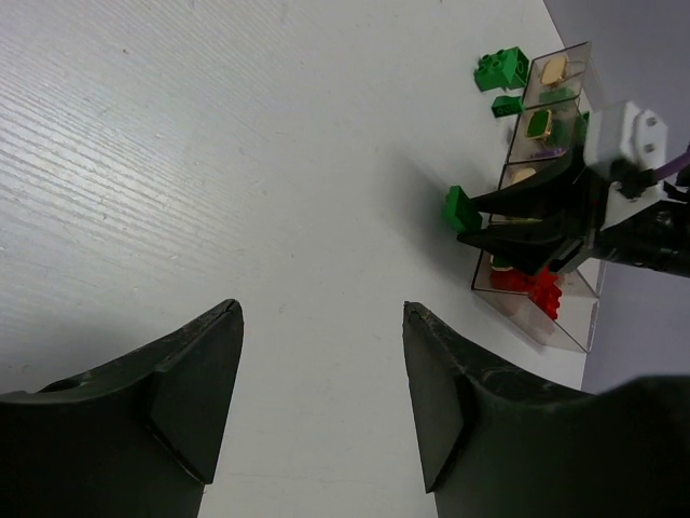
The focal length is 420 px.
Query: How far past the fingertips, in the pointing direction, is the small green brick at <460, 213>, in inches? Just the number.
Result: 8.0
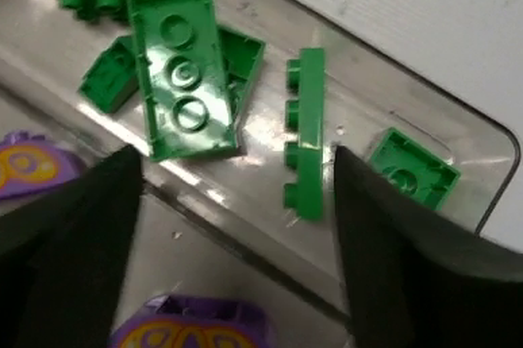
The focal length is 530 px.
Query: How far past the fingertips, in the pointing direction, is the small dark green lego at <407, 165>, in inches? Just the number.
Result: 1.1
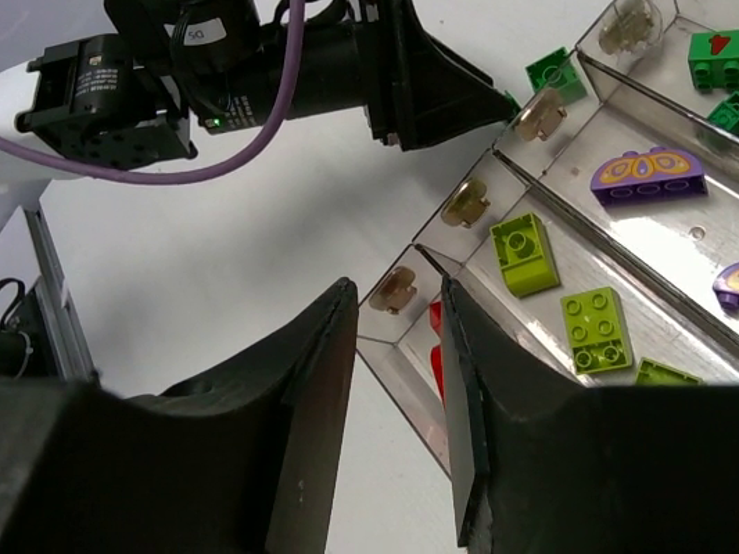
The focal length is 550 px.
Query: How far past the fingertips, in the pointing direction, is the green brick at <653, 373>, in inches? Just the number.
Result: 1.8
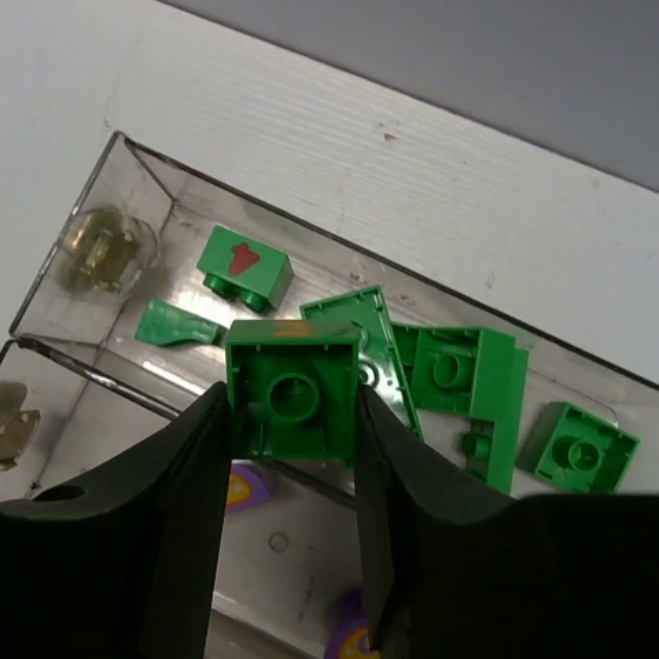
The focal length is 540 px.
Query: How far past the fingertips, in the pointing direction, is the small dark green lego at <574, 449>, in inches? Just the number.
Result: 0.8
